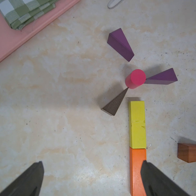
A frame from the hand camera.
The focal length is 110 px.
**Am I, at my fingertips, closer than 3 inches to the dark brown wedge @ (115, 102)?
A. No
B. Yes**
A.

